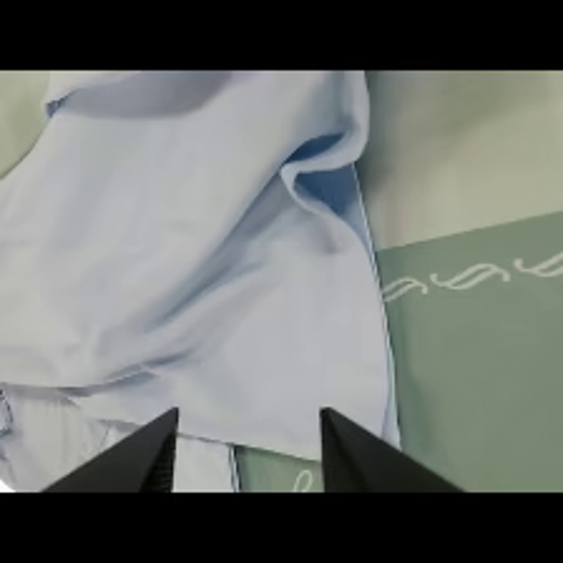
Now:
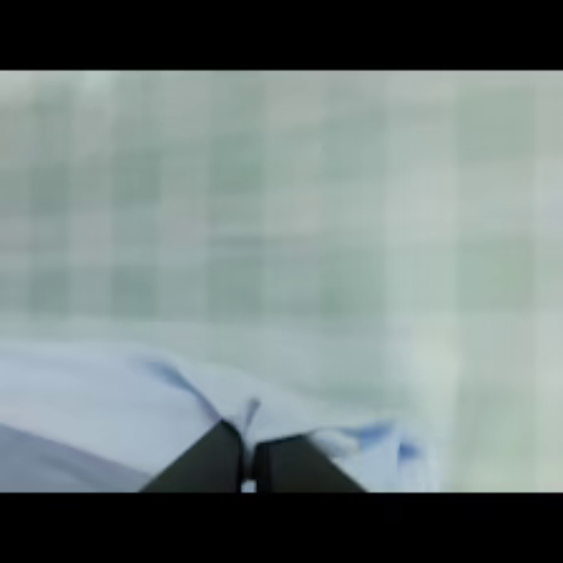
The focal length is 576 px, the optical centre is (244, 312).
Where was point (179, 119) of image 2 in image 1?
out of view
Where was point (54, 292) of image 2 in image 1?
[33, 131]
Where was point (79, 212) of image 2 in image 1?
out of view
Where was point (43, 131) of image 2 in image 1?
out of view
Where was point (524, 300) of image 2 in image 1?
out of view
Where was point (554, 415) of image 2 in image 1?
out of view
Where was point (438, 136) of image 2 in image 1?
out of view
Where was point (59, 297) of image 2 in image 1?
[38, 134]
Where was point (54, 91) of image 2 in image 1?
out of view
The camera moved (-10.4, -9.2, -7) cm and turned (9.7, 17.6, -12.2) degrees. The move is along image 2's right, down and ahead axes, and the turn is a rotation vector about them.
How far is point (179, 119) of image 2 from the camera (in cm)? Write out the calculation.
In image 1: out of view, so can't triangulate
Depth ~ 40.4 cm
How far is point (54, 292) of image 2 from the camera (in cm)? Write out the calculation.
In image 1: (33, 131)
Lens distortion: small
Without the rotation = (33, 131) rotated by (-9.7, -17.6, 12.2) degrees = (-141, 148)
Parallax in x = -141 - 54 = -195 px
Pixels from centre = -141 - 244 = -385 px
Depth = (focal length * move right - pixels from centre * move ahead) / parallax = (576 * (-10.4) - (-385) * (-7)) / (-195) = (-5990.4 - 2695) / (-195) = -8685.4 / (-195) = 44.5 cm
